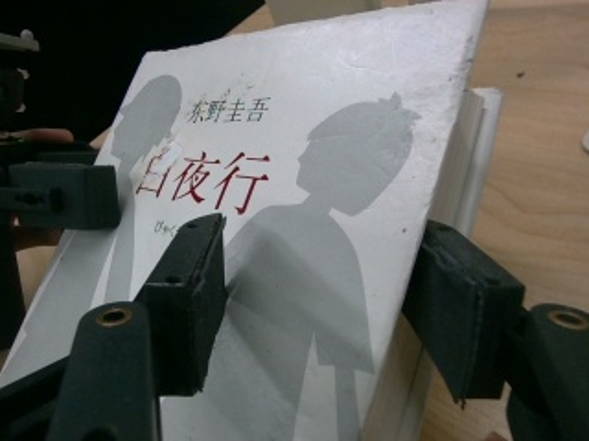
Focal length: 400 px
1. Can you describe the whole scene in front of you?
Your black gripper jaws are in front of a white book that has grey silhouettes and Chinese characters on its cover. Another black gripper-like part is at the left near a hand, and a light wooden surface is visible behind the book. The upper left of the view is very dark.
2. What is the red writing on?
The red writing is on the white book's front cover.
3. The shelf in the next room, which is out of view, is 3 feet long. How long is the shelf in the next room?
3 feet
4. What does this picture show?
A white book with grey silhouettes of two figures on its cover is seen up close, with black gripper jaws around it.
5. Please tell me the depth of the surface at column 538, row 272 as seen from the camera. Answer in a sentence.
The z-distance from the camera to the surface at column 538, row 272 is 15.9cm.
